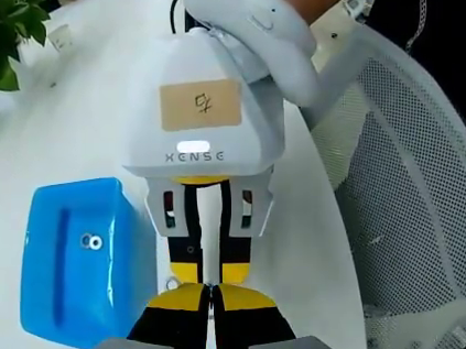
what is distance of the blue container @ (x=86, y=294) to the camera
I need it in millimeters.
207 mm
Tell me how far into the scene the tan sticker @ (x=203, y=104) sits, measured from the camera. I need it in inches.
2.8 in
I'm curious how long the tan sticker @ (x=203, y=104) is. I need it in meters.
0.025 m
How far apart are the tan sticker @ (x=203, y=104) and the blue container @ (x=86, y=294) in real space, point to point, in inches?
9.6 in
